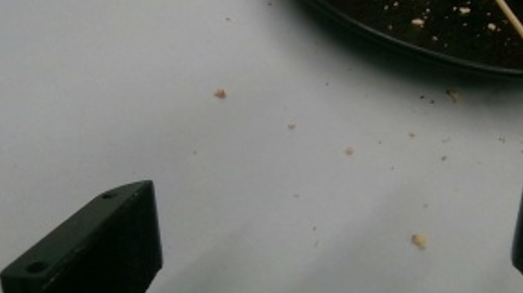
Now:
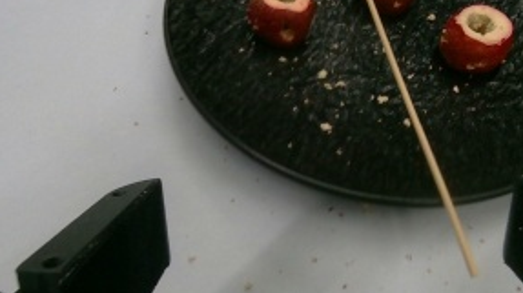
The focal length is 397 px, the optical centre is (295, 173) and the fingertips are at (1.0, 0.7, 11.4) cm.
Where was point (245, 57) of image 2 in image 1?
out of view
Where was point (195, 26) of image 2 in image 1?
out of view
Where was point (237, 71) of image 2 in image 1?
out of view
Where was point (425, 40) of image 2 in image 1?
out of view
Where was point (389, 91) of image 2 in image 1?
[470, 5]
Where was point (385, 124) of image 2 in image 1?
[471, 27]
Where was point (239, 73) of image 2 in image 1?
out of view
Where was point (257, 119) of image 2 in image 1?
[354, 8]
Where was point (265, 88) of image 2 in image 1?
out of view
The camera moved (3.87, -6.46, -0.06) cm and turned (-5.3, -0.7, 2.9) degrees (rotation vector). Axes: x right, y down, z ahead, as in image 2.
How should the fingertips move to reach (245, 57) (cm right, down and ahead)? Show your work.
Match in image 1: out of view, so can't triangulate
Estimated depth ~ 18.0 cm
Right of the camera = (x - centre x) * depth / focal length = (245 - 295) * 18.0 / 397 = -2.3 cm
Down from the camera = (y - centre y) * depth / focal length = (57 - 173) * 18.0 / 397 = -5.3 cm
From the fingertips = (right, down, depth) - fingertips = (-2.3, -5.3, 18.0) - (1.0, 0.7, 11.4) = (-3.3, -6.0, 6.6) cm
Would closing now pinch that exact spot? no
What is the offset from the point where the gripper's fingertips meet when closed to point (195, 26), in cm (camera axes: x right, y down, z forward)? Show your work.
Match in image 1: out of view, so can't triangulate
Estimated depth ~ 18.0 cm
Right of the camera = (x - centre x) * depth / focal length = (195 - 295) * 18.0 / 397 = -4.5 cm
Down from the camera = (y - centre y) * depth / focal length = (26 - 173) * 18.0 / 397 = -6.7 cm
From the fingertips = (right, down, depth) - fingertips = (-4.5, -6.7, 18.0) - (1.0, 0.7, 11.4) = (-5.5, -7.4, 6.6) cm
Would closing now pinch that exact spot? no
